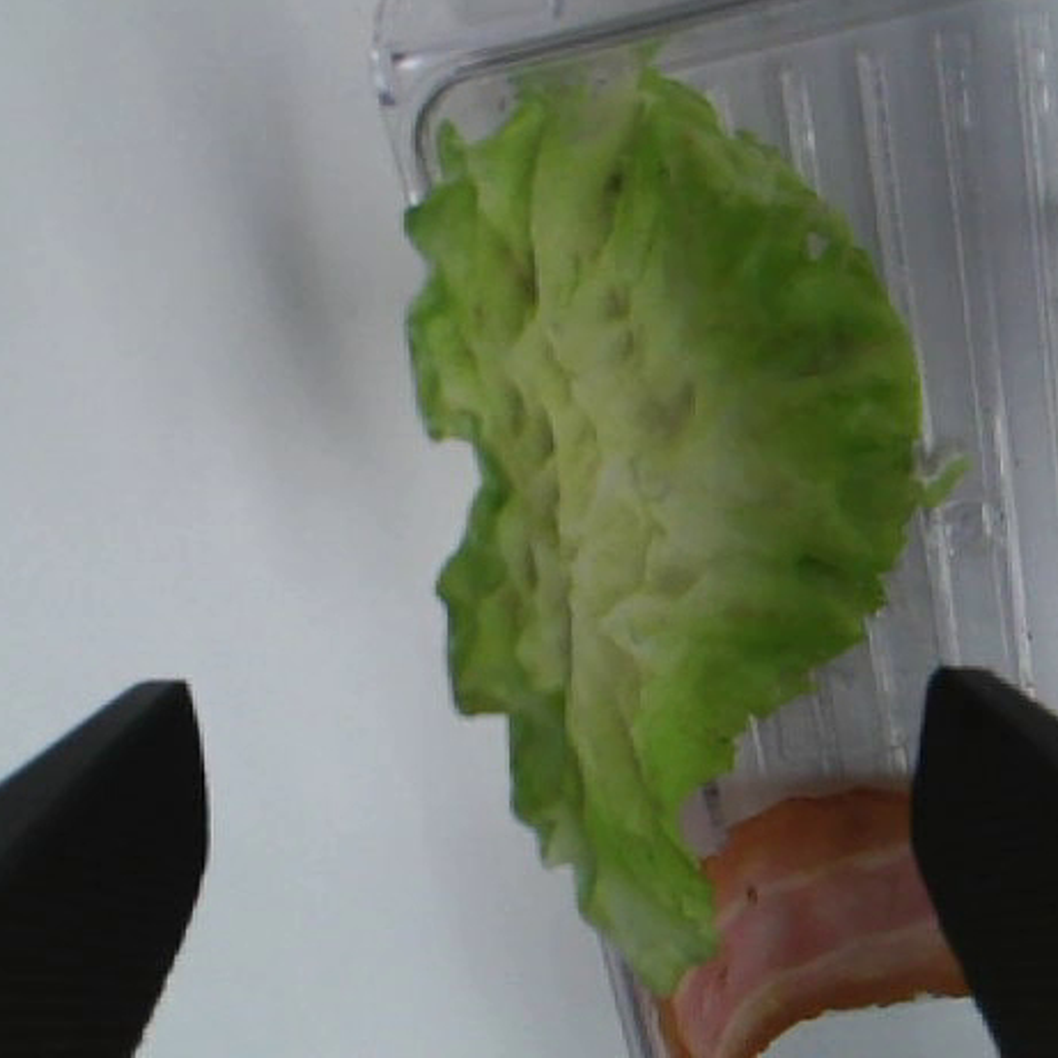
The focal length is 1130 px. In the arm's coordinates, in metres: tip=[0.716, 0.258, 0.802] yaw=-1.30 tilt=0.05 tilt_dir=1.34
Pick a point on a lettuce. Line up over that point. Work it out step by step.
Lettuce: at (666, 508)
Going straight down, the gripper lands at: (554, 754)
Gap right in the picture ≈ 0.015 m
Gap up in the picture ≈ 0.007 m
Picture right, in the arm's axes = (cos(yaw), sin(yaw)) = (cos(-1.30), sin(-1.30)) = (0.267, -0.964)
Picture up, in the arm's axes = (-sin(yaw), cos(yaw)) = (0.964, 0.267)
Move = gap right × picture right + gap up × picture up = 0.015 × (0.267, -0.964) + 0.007 × (0.964, 0.267) = (0.011, -0.013) m
Target = tip + move = (0.716, 0.258) + (0.011, -0.013) = (0.727, 0.245) m
Distance to move = √(0.011² + (-0.013)²) = 0.017 m
Lined up already (within 0.02 m)? 0.017 < 0.02, so yes
